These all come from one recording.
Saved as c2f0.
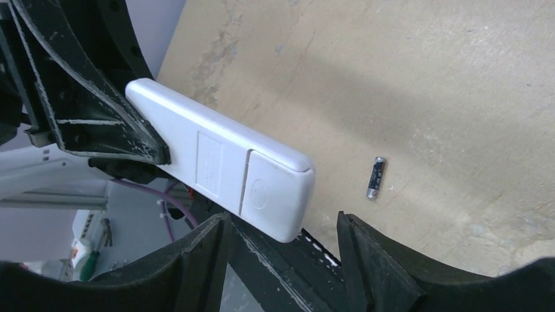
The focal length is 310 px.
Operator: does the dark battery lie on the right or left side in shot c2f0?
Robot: right
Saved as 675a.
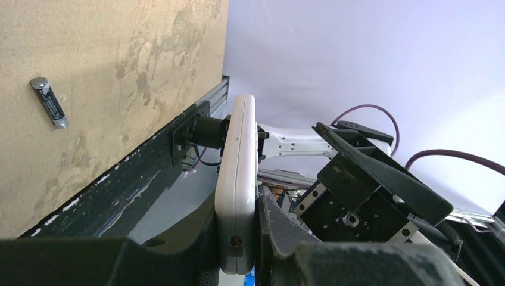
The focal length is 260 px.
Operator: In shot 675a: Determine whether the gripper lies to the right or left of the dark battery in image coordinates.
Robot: right
